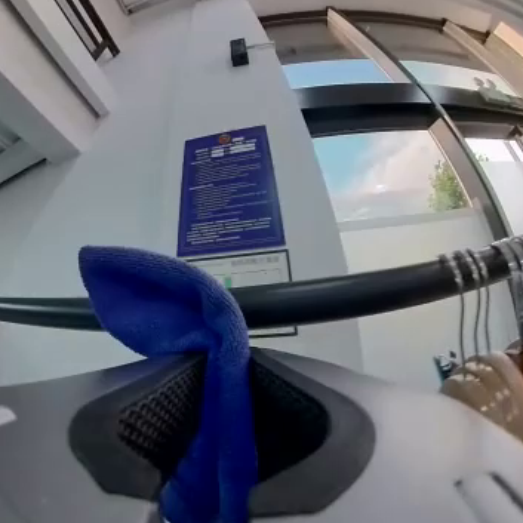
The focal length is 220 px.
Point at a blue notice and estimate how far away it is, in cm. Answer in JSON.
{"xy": [228, 211], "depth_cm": 63.0}
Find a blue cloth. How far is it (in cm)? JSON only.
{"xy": [157, 304], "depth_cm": 10.7}
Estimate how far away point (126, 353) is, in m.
0.562
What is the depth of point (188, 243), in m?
0.621
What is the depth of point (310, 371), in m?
0.080
